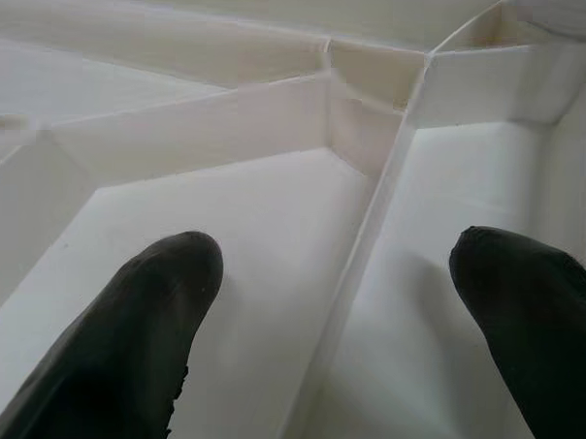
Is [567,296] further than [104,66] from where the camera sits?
No

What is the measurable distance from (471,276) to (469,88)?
0.299 feet

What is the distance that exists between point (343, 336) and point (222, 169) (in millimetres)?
93

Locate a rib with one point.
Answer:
(363, 252)

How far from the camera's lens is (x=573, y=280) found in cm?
6.4

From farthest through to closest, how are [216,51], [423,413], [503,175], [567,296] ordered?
[216,51] → [503,175] → [423,413] → [567,296]

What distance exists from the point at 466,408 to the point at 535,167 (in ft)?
0.298

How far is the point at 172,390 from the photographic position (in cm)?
7.4

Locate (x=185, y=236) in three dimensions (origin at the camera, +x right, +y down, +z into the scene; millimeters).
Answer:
(-25, 4, 94)

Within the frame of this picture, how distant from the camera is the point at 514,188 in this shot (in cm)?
13.5

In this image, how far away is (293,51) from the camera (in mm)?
171

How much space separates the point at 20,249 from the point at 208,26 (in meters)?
0.124

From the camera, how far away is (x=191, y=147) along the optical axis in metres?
0.169

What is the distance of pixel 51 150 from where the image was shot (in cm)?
16.7

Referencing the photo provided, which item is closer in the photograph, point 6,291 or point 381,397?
point 381,397

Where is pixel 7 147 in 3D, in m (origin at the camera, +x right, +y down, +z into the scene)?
(-0.116, -0.029, 0.163)

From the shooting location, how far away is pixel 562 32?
0.136 meters

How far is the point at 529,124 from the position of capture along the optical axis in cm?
15.2
